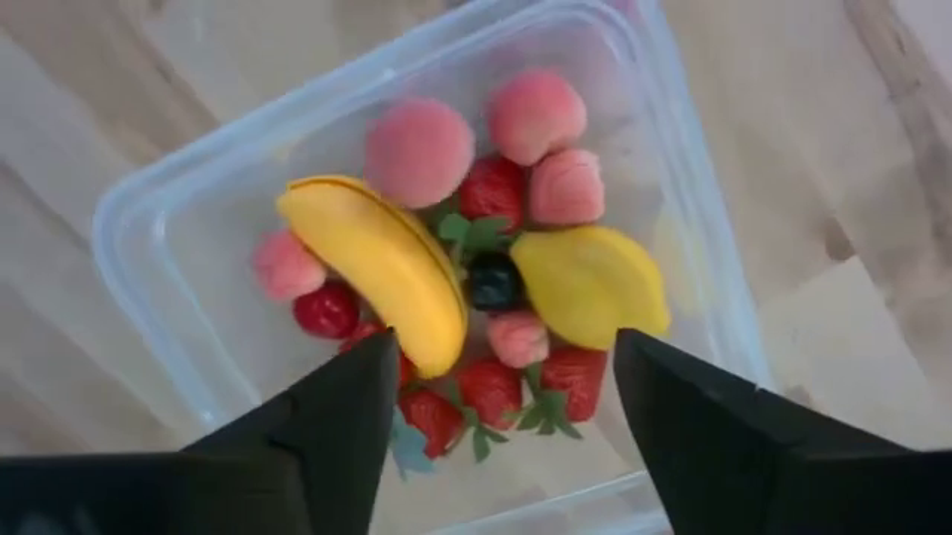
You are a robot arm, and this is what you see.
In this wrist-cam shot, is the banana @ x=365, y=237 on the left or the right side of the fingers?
left
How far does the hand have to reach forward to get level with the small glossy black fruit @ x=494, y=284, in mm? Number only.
75
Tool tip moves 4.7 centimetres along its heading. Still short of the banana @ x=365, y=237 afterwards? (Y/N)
Y.
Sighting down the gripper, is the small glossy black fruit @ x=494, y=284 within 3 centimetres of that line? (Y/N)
Y.
